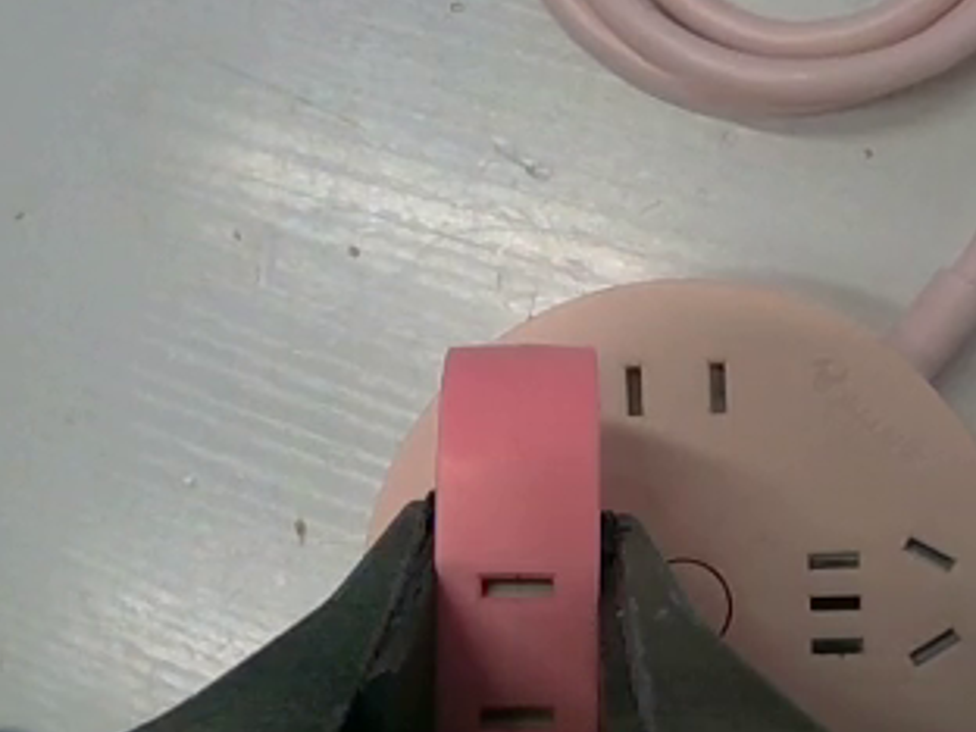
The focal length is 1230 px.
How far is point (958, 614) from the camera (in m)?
0.179
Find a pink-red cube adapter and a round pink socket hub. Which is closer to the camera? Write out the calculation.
Pink-red cube adapter: at (520, 696), depth ≈ 8.9 cm
Round pink socket hub: at (839, 574), depth ≈ 18.1 cm
Comparison: 8.9 < 18.1
Closer: pink-red cube adapter
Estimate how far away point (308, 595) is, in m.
0.216
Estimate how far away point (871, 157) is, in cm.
21.2
